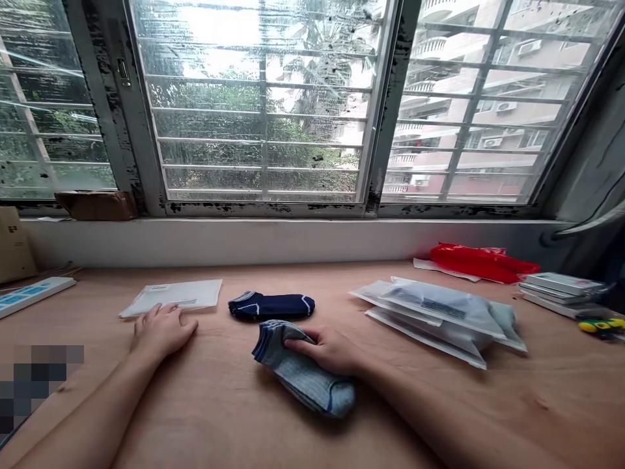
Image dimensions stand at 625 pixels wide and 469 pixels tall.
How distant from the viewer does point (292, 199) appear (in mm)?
742

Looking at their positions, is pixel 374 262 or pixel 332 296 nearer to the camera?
pixel 332 296

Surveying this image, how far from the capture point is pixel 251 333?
0.41 m

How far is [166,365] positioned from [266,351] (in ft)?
0.58

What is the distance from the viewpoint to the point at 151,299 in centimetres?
46.6

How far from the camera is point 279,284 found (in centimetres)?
59.9

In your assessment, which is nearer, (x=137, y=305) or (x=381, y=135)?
(x=137, y=305)

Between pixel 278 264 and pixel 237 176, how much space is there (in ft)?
1.42

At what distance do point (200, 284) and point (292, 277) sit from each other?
0.893ft

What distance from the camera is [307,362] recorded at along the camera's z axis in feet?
1.00

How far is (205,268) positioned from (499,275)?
0.94m

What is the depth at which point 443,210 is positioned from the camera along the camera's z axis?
0.97m

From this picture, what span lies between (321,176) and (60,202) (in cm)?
83.0

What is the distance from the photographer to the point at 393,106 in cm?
66.7

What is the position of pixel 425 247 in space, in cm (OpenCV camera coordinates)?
(44.1, 7.2, 87.2)

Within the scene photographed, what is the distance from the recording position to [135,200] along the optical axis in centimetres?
62.1

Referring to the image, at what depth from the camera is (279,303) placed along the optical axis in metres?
0.47

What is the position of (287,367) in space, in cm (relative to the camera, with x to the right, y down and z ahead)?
(-3.8, 26.0, 29.8)

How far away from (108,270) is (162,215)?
0.983ft

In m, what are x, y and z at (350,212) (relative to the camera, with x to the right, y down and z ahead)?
(0.139, -0.110, 0.800)

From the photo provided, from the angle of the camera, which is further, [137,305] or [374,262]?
[374,262]
